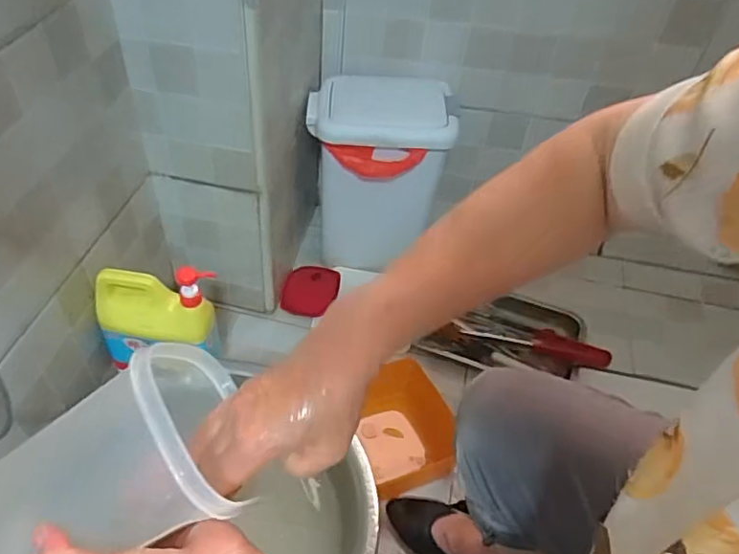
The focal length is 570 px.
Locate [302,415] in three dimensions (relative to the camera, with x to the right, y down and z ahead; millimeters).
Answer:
(-40, 84, 332)

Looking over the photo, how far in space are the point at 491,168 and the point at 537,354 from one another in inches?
16.88

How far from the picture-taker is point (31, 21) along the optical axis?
0.615 metres

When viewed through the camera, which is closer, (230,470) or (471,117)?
(230,470)

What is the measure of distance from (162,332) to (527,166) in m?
0.615

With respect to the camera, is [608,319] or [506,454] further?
[608,319]

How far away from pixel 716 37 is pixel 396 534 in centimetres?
95.5

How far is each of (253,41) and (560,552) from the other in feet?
2.259

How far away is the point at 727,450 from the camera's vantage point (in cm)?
28.1

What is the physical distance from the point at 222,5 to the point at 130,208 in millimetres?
335

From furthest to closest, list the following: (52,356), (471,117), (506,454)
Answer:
(471,117)
(52,356)
(506,454)

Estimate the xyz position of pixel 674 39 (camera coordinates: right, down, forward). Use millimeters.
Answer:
(493, -385, 1052)

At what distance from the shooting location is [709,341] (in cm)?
115.2

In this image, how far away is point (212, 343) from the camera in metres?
0.846

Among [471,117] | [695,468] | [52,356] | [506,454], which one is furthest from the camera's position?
[471,117]

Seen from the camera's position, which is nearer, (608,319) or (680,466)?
(680,466)

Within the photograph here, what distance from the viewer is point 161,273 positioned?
97.3 centimetres

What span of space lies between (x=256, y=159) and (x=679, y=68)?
757 mm

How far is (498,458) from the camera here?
48.2cm

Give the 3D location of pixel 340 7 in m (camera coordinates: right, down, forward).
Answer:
(-0.060, -0.486, 1.080)

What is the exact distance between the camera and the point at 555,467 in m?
0.457

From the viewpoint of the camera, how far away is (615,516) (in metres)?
0.331

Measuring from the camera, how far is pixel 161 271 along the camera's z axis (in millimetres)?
972
